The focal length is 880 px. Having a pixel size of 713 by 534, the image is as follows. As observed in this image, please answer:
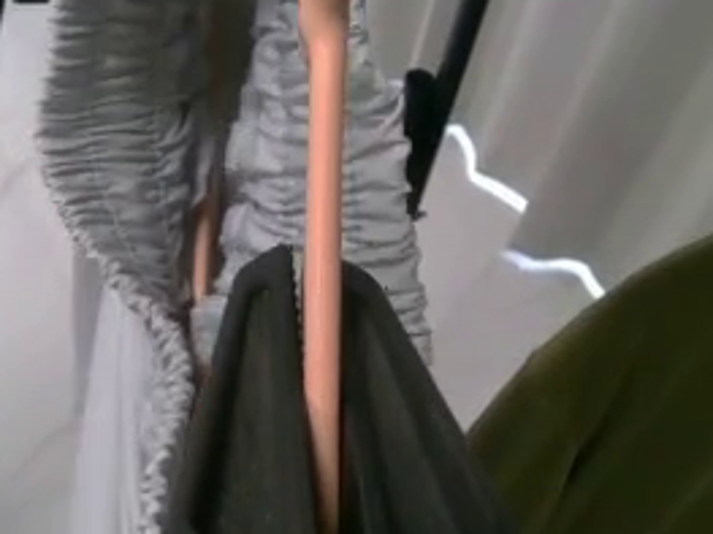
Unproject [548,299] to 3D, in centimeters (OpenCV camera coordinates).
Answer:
(33.5, 5.9, 162.7)

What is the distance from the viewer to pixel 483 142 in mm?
1749

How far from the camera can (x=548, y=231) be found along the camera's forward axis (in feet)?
5.28

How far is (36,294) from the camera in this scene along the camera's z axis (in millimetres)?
1400

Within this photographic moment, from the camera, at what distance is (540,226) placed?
1605mm

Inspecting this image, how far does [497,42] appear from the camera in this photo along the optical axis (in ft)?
5.28

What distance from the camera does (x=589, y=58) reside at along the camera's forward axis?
4.597ft

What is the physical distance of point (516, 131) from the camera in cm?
166.0

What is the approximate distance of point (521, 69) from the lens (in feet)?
5.21

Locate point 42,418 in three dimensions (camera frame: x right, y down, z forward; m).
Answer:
(-0.476, 0.229, 1.261)

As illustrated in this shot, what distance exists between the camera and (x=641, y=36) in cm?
133.1
